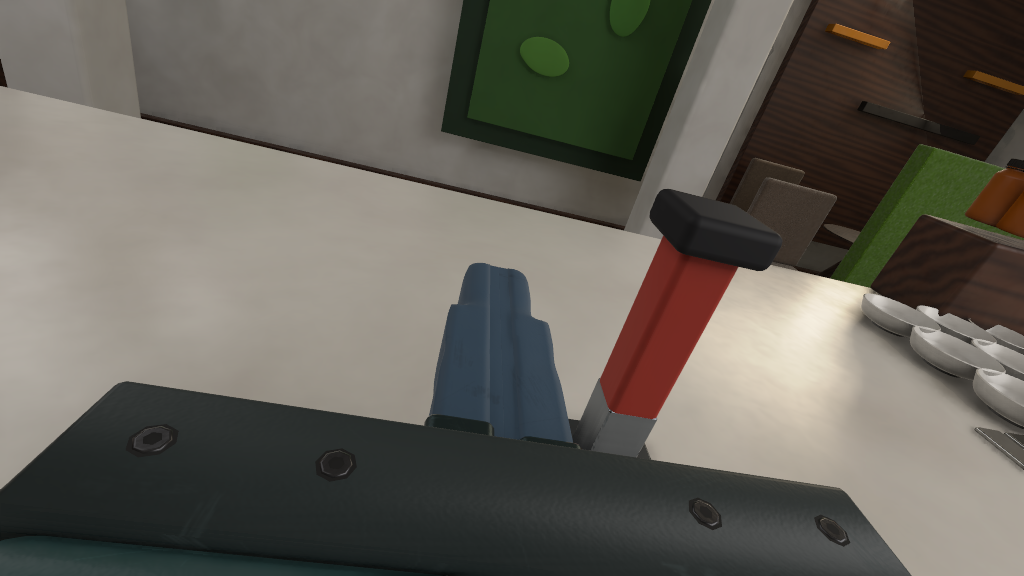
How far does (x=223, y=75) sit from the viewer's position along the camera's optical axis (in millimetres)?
3325

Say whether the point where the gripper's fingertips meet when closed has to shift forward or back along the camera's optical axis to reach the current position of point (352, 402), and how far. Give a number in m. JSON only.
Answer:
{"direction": "forward", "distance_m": 0.230}

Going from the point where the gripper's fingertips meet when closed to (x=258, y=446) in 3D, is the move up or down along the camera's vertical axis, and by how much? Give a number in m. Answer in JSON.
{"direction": "down", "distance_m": 0.018}

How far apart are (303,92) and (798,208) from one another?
346.7 cm

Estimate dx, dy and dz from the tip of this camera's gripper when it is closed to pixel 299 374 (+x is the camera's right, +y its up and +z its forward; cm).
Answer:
(-18.0, -7.5, 24.2)

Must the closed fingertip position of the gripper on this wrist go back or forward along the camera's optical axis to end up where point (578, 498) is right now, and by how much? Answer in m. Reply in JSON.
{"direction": "back", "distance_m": 0.093}

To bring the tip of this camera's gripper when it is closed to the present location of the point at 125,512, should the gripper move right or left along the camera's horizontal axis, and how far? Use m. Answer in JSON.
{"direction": "left", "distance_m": 0.032}

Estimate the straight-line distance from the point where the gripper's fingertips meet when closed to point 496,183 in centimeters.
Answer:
375.6

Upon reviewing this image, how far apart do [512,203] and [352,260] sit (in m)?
3.253

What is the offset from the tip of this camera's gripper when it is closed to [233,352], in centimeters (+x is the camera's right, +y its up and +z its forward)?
(-24.0, -5.6, 24.5)

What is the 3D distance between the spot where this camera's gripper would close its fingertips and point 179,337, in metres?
0.380

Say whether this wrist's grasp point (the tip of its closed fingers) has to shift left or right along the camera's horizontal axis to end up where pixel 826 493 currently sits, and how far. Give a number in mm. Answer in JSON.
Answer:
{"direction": "right", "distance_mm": 58}

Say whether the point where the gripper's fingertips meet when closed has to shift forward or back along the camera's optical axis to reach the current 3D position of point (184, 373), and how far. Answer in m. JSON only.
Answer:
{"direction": "forward", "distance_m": 0.212}

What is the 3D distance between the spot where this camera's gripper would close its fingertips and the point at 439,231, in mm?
614

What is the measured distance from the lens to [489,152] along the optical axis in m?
3.674

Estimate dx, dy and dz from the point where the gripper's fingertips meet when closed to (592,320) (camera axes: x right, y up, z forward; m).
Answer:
(0.117, -0.043, 0.461)

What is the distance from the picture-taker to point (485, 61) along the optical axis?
304.9cm

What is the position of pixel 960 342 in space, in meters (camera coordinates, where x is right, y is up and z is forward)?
(0.805, -0.098, 0.805)

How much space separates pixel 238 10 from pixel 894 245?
14.308 feet

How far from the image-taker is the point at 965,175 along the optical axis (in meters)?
2.200
